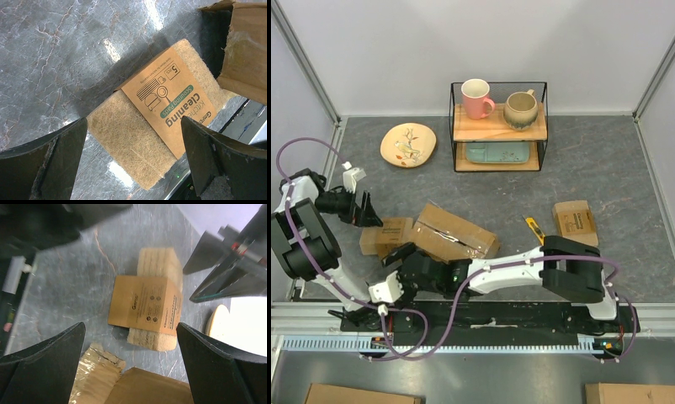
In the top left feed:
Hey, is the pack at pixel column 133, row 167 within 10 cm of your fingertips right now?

Yes.

